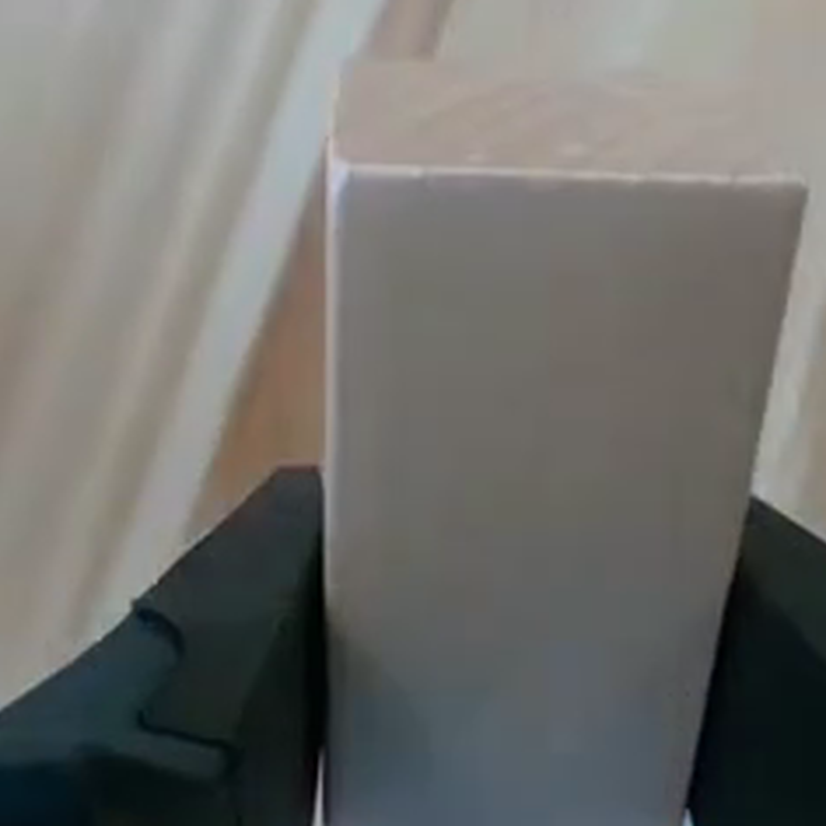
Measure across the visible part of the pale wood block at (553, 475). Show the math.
True size ≈ 2.9 cm
Edge pixels: (326, 470), (746, 481)
Size in the image = √((746 − 326)² + (481 − 470)²) = 420 px
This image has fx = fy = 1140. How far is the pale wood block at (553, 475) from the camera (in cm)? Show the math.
Depth = focal length × true size / size in the image = 1140 × 2.9 / 420 = 7.9 cm
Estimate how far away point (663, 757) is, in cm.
8.8
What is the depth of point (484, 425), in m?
0.08
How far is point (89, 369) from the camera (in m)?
0.16
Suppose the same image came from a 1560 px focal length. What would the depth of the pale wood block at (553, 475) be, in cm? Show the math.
Depth = focal length × true size / size in the image = 1560 × 2.9 / 420 = 10.8 cm
